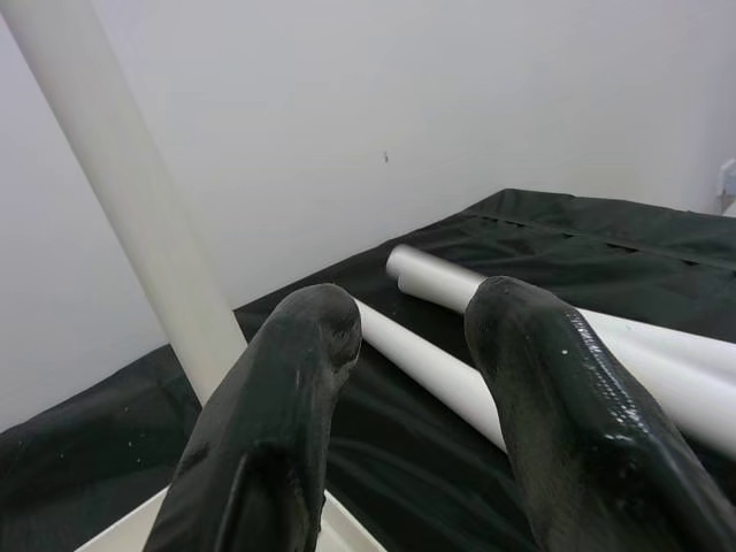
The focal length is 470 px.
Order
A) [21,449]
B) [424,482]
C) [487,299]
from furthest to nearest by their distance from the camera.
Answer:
[21,449], [424,482], [487,299]

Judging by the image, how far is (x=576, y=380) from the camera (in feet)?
0.207

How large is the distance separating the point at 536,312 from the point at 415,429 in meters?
0.274

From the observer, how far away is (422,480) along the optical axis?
29.1 centimetres

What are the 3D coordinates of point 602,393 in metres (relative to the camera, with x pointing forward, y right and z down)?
(0.061, 0.030, 0.016)

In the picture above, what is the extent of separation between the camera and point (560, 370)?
6.5 centimetres

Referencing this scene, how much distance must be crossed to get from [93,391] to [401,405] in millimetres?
311

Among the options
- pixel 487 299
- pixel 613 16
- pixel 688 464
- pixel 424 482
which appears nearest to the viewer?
pixel 688 464

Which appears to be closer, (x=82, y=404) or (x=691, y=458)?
(x=691, y=458)

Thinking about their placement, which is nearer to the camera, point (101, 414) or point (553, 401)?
point (553, 401)

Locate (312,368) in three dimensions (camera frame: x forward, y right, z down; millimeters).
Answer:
(68, -9, 14)

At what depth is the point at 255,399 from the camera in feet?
0.201

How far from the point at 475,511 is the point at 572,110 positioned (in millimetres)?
769

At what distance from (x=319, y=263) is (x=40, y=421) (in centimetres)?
35.8

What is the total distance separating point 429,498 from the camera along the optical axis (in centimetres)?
27.8

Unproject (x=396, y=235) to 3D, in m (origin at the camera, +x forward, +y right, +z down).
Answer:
(0.725, 0.036, -0.061)

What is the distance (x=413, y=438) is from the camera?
32.2 centimetres

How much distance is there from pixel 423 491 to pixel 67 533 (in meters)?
0.250

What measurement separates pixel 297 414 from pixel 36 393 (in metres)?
0.505

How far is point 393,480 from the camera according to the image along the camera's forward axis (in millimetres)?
297

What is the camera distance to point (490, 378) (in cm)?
8.7

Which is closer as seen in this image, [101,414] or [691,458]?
[691,458]

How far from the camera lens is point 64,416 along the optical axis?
0.426m
